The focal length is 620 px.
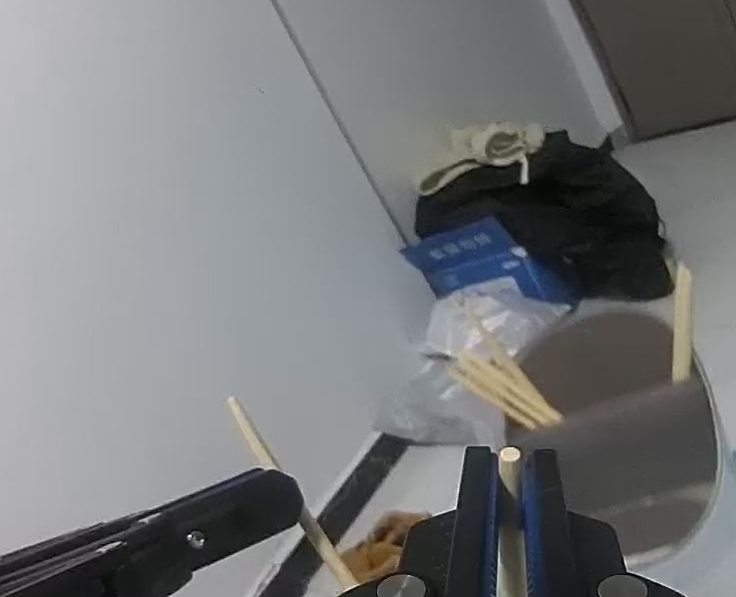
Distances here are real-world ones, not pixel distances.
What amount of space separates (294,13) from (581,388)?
132.4cm

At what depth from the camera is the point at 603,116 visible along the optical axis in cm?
242.8

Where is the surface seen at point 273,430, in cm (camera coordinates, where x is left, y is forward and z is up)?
(19.4, 120.4, -25.7)

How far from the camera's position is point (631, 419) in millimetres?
277

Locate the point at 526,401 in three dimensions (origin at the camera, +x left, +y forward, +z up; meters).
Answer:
(-0.082, 0.312, -0.054)

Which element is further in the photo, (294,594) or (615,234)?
(615,234)

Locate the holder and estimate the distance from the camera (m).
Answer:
[696, 494], 0.242 m

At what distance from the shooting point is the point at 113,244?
1.037 meters

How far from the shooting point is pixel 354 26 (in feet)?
4.932

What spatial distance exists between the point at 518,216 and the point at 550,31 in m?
1.358

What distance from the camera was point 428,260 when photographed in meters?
1.477

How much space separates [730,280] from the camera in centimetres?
124.0

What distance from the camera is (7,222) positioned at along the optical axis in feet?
2.978

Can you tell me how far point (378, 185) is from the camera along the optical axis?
149.4cm

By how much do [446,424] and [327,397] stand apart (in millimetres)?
258

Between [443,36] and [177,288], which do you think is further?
[443,36]

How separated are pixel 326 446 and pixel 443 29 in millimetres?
1264

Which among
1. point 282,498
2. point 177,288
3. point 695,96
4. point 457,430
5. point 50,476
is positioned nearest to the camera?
point 282,498
